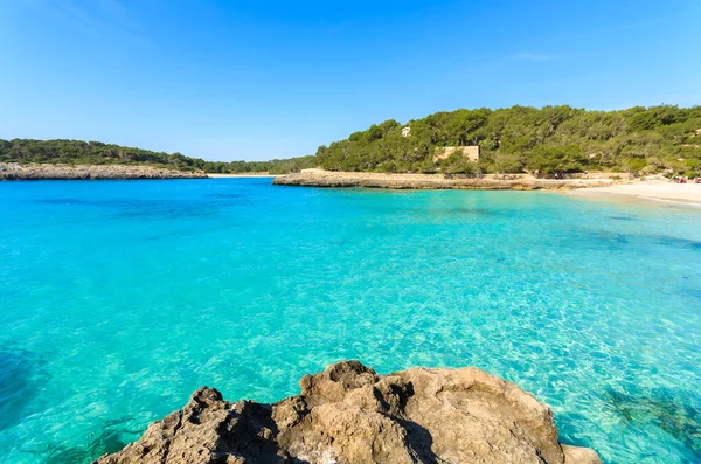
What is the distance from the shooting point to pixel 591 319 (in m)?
6.55

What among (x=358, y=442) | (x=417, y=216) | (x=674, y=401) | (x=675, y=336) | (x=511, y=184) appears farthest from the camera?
(x=511, y=184)

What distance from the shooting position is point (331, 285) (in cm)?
872

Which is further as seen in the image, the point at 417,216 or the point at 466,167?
the point at 466,167

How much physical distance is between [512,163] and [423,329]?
49.5m

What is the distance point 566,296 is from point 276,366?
699cm

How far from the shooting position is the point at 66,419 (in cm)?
399

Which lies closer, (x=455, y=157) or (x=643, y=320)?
(x=643, y=320)

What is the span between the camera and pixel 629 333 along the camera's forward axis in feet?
19.5

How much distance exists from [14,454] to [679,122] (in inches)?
3221

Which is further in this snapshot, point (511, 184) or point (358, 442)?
point (511, 184)

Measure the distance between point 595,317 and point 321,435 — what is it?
6.78 m

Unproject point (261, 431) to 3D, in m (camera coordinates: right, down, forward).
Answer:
(-0.67, 1.50, 2.38)

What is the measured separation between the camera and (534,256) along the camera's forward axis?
11.2 meters

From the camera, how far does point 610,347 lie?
5.49 meters

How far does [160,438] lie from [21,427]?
11.1 ft

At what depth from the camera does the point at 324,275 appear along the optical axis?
31.5ft

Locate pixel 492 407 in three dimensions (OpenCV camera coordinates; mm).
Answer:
(1332, 1644, 2971)

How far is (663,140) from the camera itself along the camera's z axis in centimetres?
4722

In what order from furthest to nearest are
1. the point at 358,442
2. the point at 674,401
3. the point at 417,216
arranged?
the point at 417,216
the point at 674,401
the point at 358,442

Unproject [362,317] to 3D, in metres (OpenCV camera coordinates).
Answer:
(0.26, 1.84, 6.82)

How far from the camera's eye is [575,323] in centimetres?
640

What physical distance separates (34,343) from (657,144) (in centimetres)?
6667
